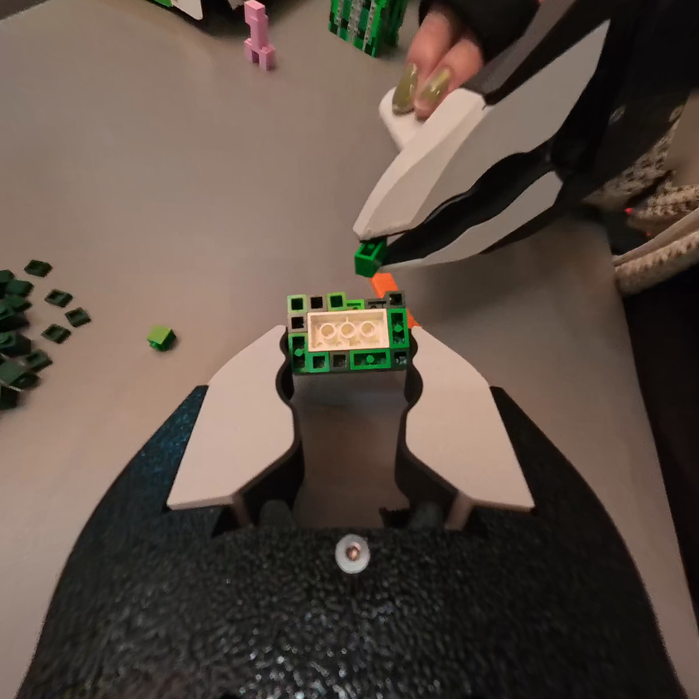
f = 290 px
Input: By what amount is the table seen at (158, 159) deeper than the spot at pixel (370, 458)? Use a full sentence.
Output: The depth of the table seen at (158, 159) exceeds that of the spot at pixel (370, 458) by 5.4 centimetres.
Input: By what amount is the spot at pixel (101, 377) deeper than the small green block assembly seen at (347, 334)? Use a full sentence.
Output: The depth of the spot at pixel (101, 377) exceeds that of the small green block assembly seen at (347, 334) by 2.5 centimetres.
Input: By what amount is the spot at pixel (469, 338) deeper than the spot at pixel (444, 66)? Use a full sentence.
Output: The depth of the spot at pixel (469, 338) exceeds that of the spot at pixel (444, 66) by 10.6 centimetres.
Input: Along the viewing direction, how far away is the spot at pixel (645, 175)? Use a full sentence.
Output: From where the picture was taken, the spot at pixel (645, 175) is about 23.4 centimetres away.
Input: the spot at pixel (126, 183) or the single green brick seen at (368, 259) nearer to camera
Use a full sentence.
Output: Weighing the spot at pixel (126, 183) against the single green brick seen at (368, 259) for camera distance, the nearer is the single green brick seen at (368, 259).
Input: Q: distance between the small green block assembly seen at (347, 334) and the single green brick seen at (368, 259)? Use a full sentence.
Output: The vector from the small green block assembly seen at (347, 334) to the single green brick seen at (368, 259) has a length of 3.1 centimetres.
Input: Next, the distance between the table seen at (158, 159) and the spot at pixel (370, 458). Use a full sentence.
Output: In the real scene, the table seen at (158, 159) and the spot at pixel (370, 458) are separated by 25.1 centimetres, point to point.
